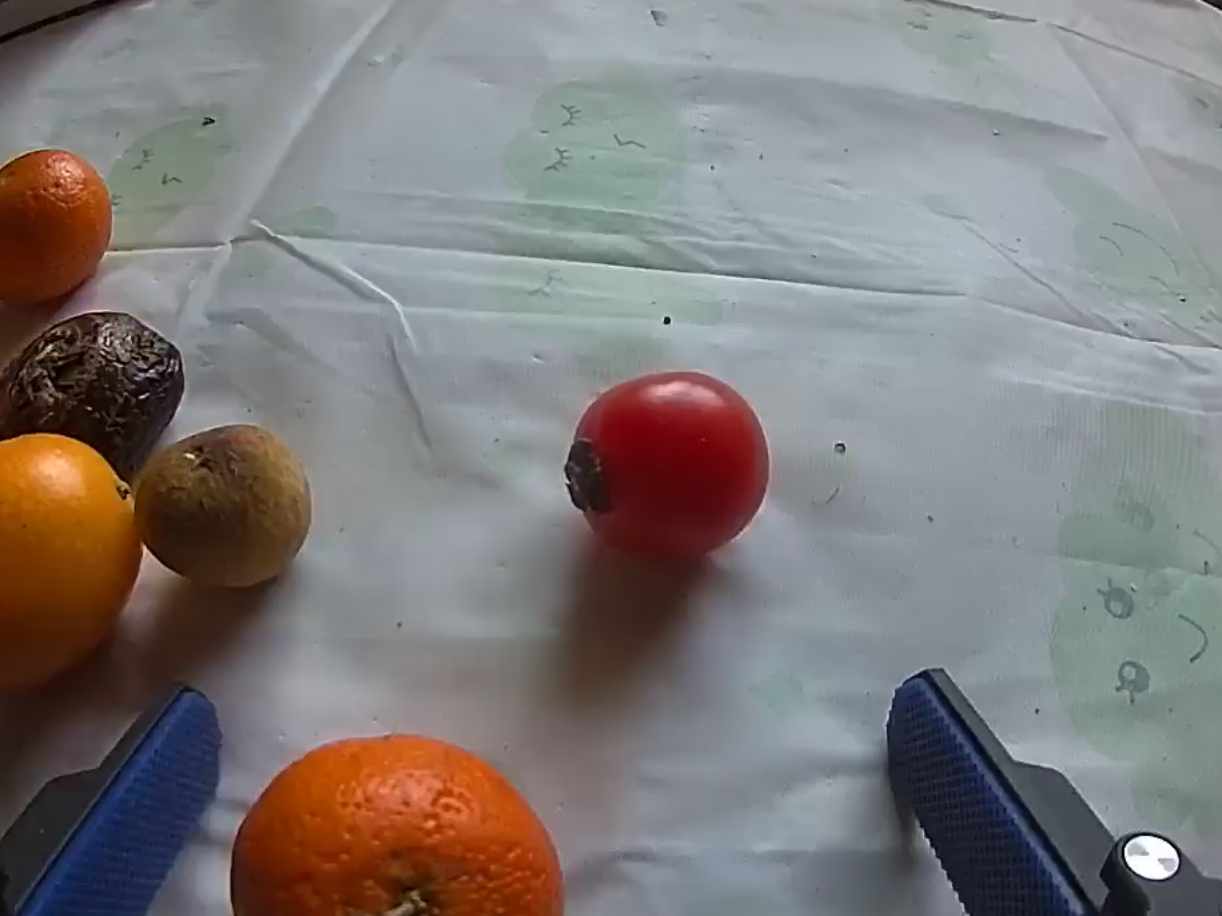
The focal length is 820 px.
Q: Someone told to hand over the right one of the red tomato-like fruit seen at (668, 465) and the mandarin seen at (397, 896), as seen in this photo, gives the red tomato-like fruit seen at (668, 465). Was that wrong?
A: no
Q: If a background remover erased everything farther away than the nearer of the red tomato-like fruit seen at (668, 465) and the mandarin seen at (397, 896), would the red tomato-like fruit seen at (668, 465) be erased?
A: yes
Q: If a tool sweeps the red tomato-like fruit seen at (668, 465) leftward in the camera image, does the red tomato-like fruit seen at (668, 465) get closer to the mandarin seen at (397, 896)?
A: yes
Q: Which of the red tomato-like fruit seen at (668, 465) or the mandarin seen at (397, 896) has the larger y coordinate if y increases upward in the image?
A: the red tomato-like fruit
